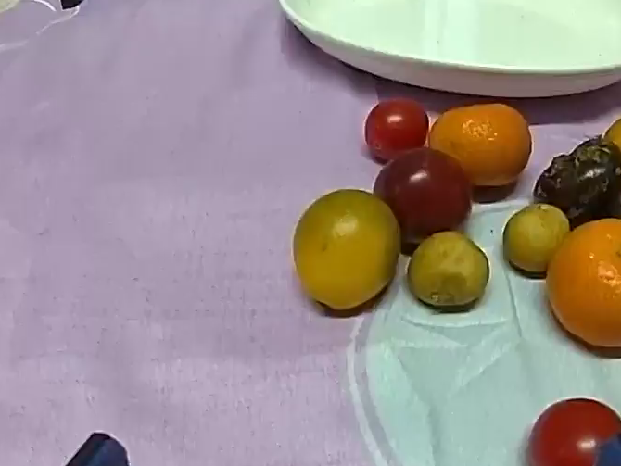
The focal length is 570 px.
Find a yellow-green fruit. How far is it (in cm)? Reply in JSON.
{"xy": [533, 234], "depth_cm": 20.7}
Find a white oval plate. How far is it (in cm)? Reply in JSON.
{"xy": [440, 13], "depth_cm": 37.1}
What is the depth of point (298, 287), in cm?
21.4
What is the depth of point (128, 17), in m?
0.388
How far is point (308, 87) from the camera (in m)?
0.309
